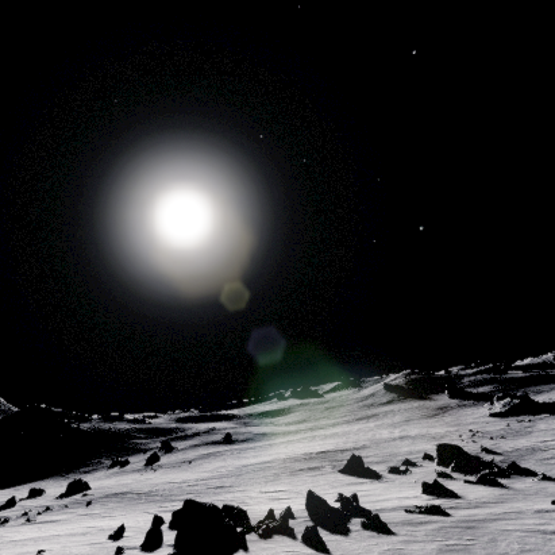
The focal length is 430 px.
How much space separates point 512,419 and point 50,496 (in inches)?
1869

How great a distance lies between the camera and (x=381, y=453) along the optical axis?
34464mm

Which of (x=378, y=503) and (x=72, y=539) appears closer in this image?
(x=72, y=539)

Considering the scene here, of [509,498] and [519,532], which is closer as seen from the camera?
[519,532]

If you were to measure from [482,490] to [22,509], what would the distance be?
27.7 meters

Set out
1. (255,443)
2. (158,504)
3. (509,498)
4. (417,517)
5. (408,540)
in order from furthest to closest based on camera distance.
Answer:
1. (255,443)
2. (158,504)
3. (509,498)
4. (417,517)
5. (408,540)

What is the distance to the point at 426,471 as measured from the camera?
78.5ft

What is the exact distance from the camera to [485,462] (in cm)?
2481

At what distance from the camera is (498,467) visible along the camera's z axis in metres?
22.4

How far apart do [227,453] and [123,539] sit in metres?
41.6

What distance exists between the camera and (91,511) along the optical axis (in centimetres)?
2188

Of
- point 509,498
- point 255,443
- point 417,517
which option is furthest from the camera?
point 255,443

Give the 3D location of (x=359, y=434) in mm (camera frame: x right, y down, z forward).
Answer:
(10118, 20252, 52904)

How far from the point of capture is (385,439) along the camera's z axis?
43.6 metres

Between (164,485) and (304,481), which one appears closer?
(304,481)

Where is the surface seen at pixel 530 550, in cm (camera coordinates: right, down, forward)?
(540, 598, 910)

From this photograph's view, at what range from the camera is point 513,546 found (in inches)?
372

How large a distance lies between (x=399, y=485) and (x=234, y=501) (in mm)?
8074

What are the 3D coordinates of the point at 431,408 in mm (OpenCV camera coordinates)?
(27113, 24390, 76827)

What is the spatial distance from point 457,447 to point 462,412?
43.4 m

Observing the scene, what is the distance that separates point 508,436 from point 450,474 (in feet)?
48.8

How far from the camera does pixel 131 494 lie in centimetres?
2778

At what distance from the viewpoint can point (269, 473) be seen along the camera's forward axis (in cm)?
3116
